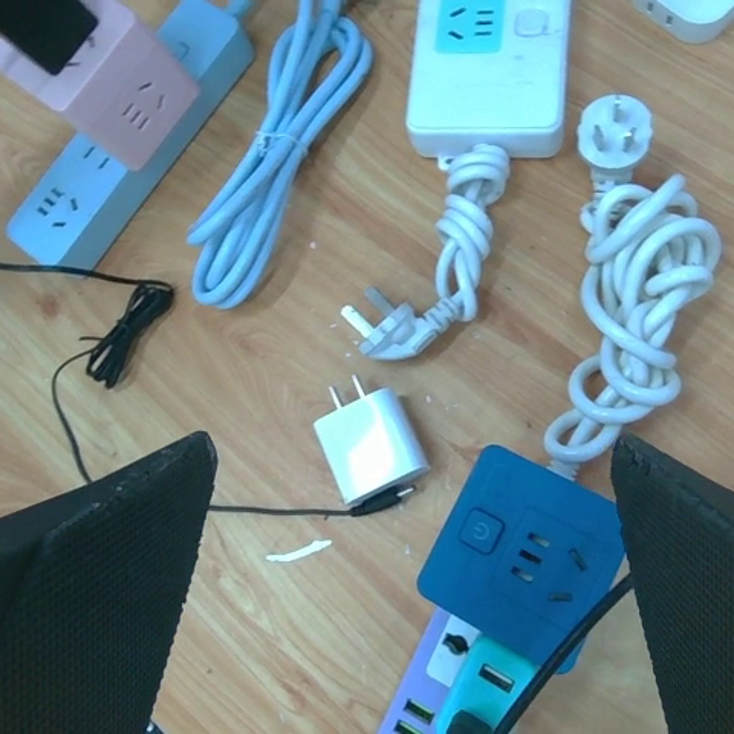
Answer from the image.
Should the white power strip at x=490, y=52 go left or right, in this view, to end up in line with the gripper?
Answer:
left
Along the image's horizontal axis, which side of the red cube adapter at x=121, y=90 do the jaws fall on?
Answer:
right
